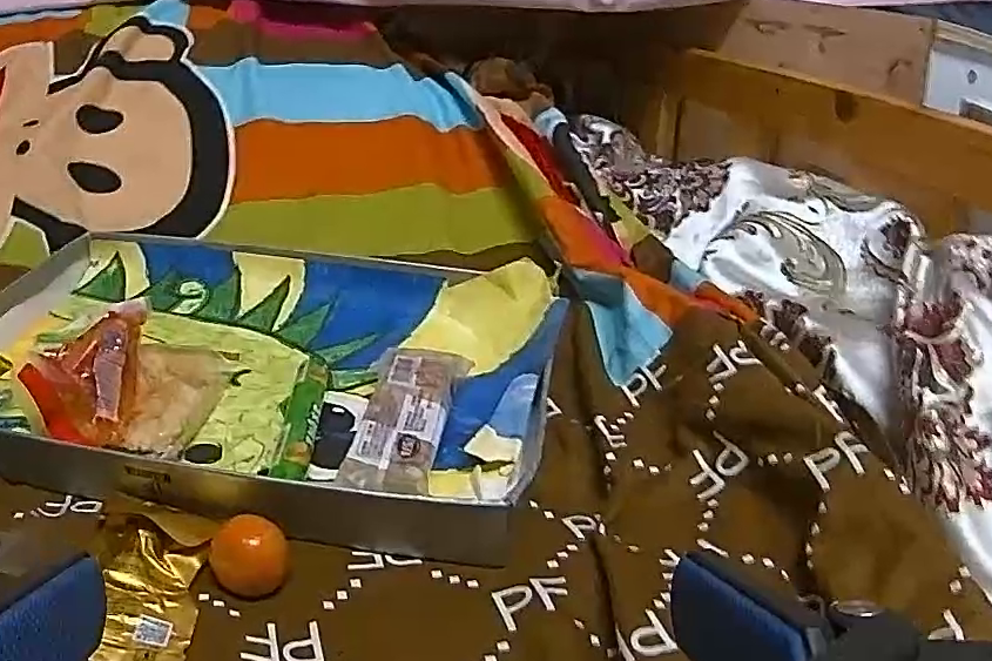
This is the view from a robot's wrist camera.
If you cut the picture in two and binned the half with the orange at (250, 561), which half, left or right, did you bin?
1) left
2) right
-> 1
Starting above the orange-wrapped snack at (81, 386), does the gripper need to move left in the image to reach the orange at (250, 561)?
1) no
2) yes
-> 1
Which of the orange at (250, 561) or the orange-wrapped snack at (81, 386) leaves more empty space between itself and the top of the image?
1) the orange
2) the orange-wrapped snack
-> 1
